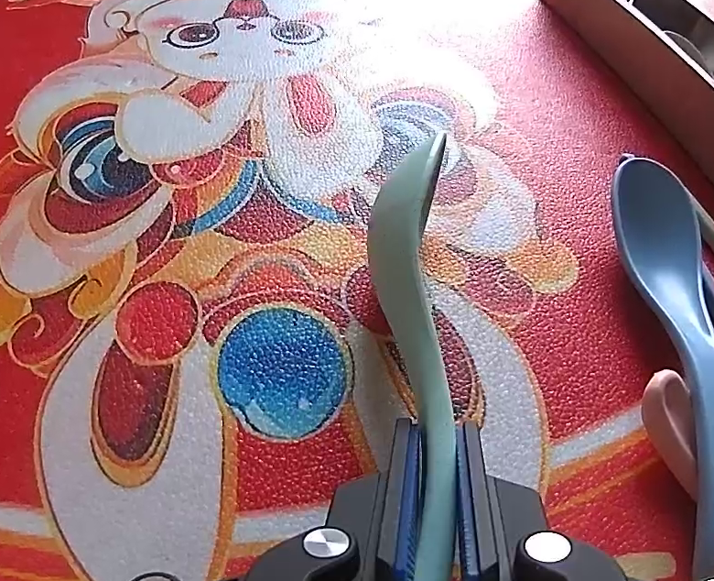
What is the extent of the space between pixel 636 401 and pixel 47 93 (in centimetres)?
26.1

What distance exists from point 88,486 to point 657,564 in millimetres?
139

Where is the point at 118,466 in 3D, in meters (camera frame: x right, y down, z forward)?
(-0.058, 0.041, 0.121)

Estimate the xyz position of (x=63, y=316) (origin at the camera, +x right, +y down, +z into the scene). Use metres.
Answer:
(-0.084, 0.007, 0.146)

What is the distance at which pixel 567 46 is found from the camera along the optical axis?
29.5cm

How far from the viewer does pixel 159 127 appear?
20.3 cm

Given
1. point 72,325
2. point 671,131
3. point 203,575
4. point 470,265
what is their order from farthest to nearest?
point 671,131, point 470,265, point 72,325, point 203,575

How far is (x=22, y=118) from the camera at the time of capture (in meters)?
0.203

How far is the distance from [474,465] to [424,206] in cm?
6.6

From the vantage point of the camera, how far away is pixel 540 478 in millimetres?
128

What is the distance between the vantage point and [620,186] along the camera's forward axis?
0.178 metres

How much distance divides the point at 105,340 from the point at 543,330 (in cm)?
12.4

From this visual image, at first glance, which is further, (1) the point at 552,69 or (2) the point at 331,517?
(1) the point at 552,69

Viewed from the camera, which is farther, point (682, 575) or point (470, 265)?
point (470, 265)

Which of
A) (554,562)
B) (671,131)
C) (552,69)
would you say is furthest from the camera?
(552,69)

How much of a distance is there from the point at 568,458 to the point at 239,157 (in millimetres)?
146

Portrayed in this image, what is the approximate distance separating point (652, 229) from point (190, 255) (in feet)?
0.494

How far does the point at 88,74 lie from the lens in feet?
0.742

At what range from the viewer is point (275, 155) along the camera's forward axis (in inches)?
7.76

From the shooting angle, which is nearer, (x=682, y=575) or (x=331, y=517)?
(x=331, y=517)

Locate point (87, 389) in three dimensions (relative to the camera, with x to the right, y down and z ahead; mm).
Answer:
(-70, 25, 133)

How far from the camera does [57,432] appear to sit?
12.4cm

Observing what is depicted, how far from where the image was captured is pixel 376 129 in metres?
0.213
